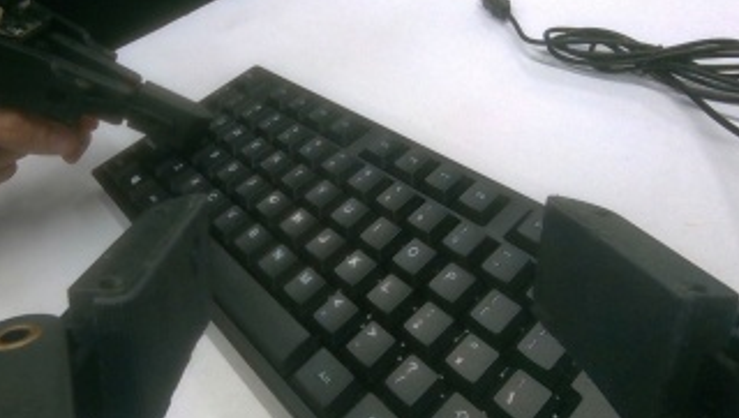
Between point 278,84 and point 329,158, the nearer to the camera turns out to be point 329,158.
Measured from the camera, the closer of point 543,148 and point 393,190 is point 393,190.
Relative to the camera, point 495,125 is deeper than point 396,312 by 0.097 m.
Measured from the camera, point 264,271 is 0.207 m away.
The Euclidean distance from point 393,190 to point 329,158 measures 0.045 m.
